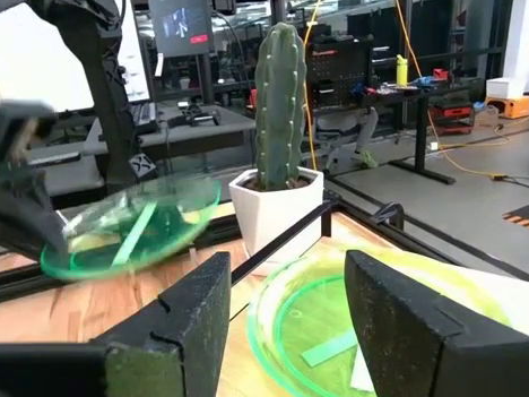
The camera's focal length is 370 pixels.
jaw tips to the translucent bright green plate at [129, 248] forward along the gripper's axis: 0.21 m.
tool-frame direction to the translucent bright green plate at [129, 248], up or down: Down.
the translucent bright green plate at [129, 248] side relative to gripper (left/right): Left.
